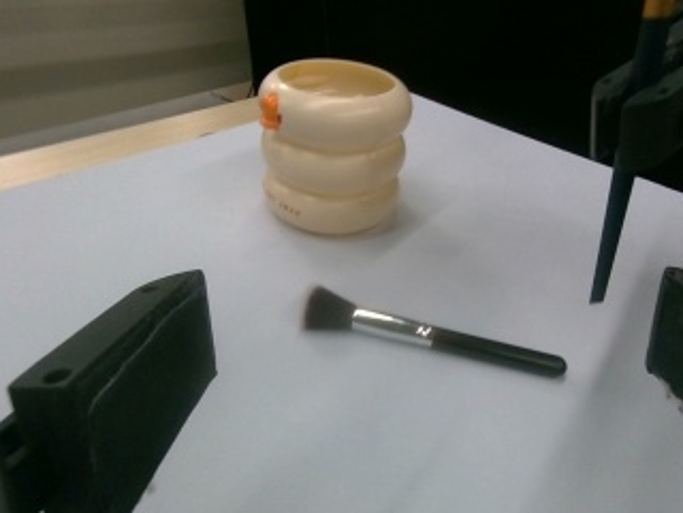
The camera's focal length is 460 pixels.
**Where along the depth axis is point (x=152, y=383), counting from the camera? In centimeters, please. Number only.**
7.1

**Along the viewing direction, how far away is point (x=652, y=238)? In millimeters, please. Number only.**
354

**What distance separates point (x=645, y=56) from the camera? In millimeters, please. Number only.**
132

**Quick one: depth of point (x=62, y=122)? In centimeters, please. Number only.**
143.7

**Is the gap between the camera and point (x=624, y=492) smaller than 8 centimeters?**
nope

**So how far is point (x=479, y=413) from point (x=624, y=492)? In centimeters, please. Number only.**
7.0

